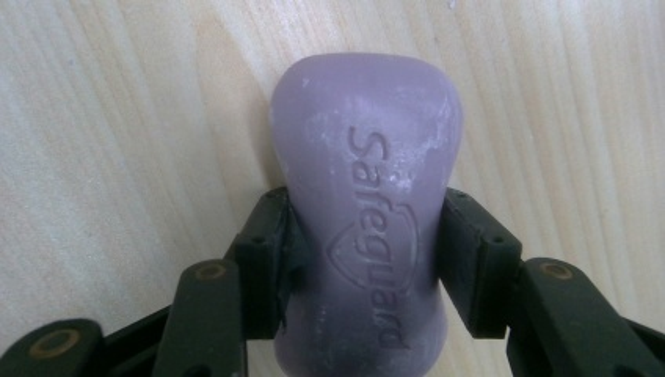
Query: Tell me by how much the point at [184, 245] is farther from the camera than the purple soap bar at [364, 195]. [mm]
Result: 34
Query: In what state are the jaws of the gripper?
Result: Closed around an object
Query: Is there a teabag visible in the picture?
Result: No, there is no teabag visible in the picture.
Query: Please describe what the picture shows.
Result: The picture shows a purple bar of soap embossed with the word "Safeguard" between two black gripper jaws, above a pale wood-grain surface.
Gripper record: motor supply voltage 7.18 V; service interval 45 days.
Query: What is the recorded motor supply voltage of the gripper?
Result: 7.18 V
